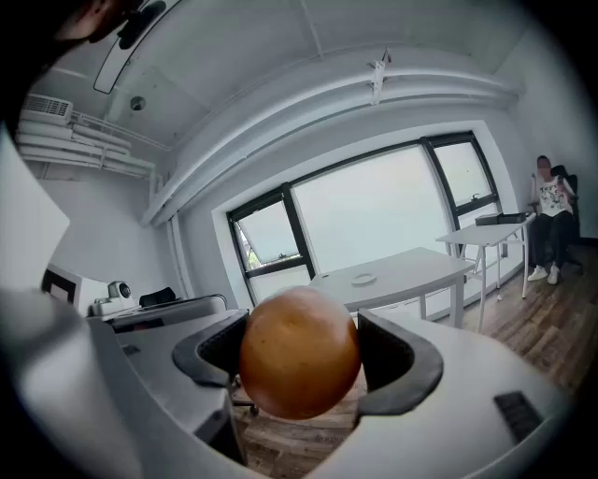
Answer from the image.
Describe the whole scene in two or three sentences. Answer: A gripper with dark, curved jaws holds a round, orange-brown object in front of the camera. Behind it is a pale room with white tables, large dark-framed windows, exposed pipes and a wood-look floor. A person sits in a chair on the right side.
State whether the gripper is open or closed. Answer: Partly open, closed around an object
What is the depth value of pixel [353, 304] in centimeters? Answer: 54
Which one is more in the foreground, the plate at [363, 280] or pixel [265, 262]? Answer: plate at [363, 280]
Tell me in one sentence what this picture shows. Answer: A fisheye view of a gripper holding a round, orange-brown object in a room with white tables and a seated person.
